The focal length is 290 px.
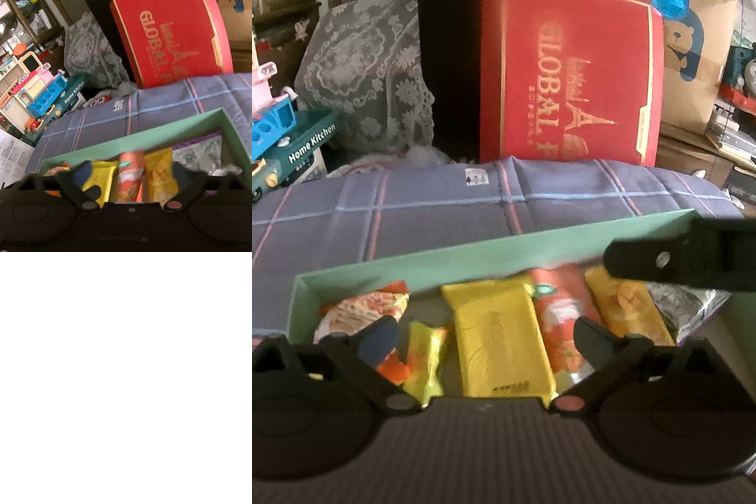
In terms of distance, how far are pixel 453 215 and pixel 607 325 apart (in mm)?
194

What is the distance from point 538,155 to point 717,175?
0.503m

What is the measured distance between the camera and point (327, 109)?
0.663 meters

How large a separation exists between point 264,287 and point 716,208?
0.629 meters

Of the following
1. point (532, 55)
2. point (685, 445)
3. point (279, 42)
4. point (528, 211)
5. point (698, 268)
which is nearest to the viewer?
point (685, 445)

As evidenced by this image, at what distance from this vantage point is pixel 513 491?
0.119ft

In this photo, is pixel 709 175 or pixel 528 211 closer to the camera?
pixel 528 211

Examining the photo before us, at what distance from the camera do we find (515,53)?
0.392 meters

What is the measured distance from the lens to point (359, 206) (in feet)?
1.011

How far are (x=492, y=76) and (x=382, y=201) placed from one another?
0.287m

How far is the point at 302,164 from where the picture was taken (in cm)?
59.2

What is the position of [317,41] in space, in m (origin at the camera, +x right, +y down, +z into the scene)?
(-0.624, -0.724, 0.626)

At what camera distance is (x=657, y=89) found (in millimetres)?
427

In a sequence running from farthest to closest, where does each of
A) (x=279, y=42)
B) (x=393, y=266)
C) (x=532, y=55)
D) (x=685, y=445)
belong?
(x=279, y=42) → (x=532, y=55) → (x=393, y=266) → (x=685, y=445)

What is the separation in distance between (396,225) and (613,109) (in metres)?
0.411

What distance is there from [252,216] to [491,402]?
0.433 m

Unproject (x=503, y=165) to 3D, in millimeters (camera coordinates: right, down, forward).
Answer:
(0, -114, 370)

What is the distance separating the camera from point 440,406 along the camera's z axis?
0.057m

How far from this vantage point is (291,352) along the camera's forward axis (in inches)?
2.69

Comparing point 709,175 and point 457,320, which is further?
point 709,175

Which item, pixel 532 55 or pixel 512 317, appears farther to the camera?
pixel 532 55

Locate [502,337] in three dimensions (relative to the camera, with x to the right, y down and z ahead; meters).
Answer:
(0.000, 0.059, 0.194)

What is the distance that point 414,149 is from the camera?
2.439 feet
